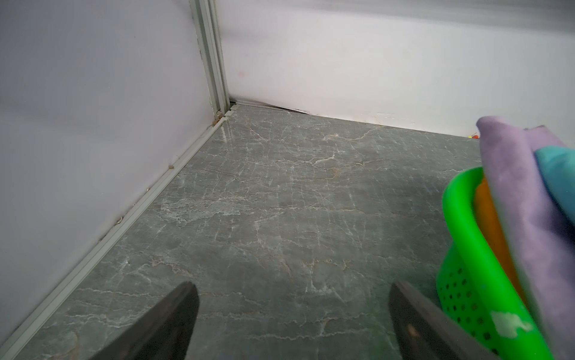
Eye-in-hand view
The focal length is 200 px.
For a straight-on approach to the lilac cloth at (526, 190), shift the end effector 13.2 cm to the right and 3.1 cm up.
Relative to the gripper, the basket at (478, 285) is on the right.
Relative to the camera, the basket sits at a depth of 10.2 cm.
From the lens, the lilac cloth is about 11.2 cm away.
